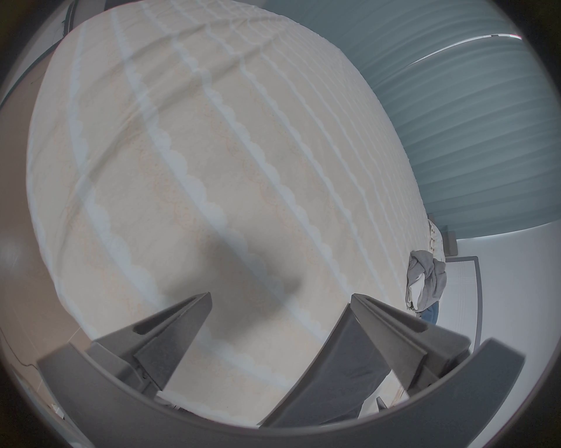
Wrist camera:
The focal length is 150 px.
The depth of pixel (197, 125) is 12 centimetres.
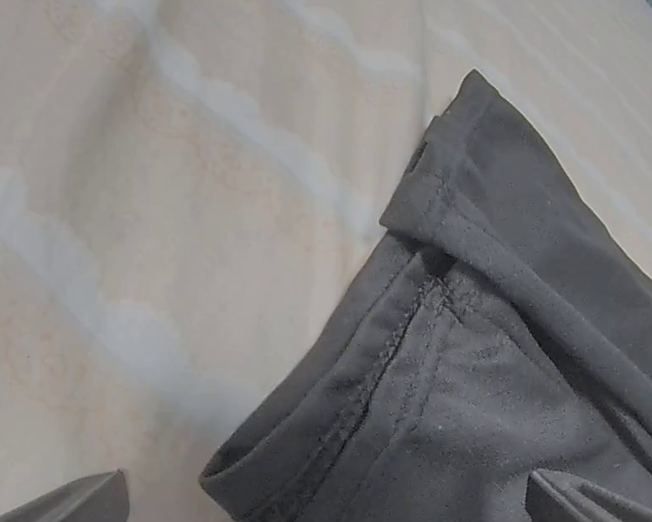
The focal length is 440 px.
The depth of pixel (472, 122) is 17 centimetres.
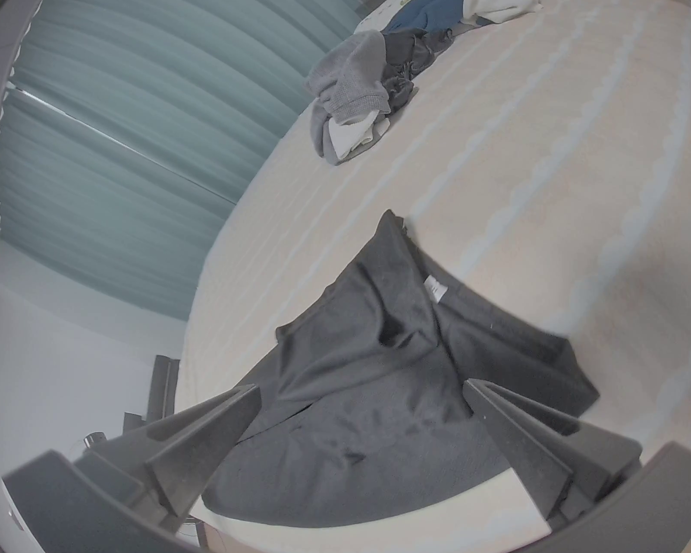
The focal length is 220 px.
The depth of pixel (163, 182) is 127 centimetres.
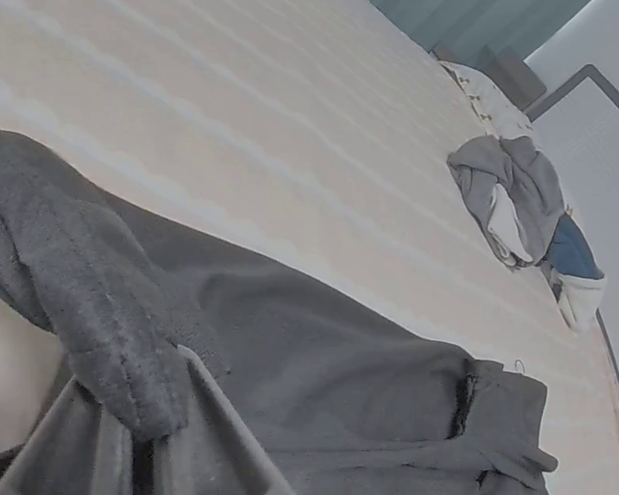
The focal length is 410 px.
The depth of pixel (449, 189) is 64 centimetres.
